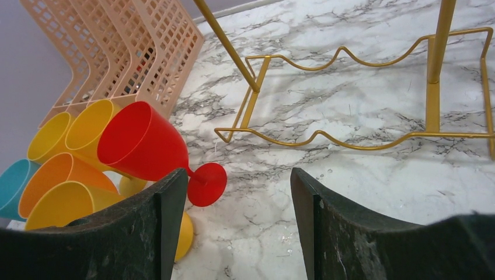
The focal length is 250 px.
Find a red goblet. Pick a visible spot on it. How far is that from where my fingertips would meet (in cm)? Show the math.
Where the fingertips would meet: pixel (239, 173), depth ≈ 14.9 cm
Red goblet: pixel (141, 145), depth ≈ 26.1 cm
Ahead = object depth − fingertip depth = 26.1 − 14.9 = 11.2 cm
Right of the fingertips ≈ -10.6 cm
Down from the fingertips ≈ -1.5 cm
Straight-line distance = √(ahead² + right² + down²) = √(11.2² + (-10.6)² + (-1.5)²) = 15.5 cm
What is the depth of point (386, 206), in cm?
28.3
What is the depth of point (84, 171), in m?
0.306
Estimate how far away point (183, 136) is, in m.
0.495
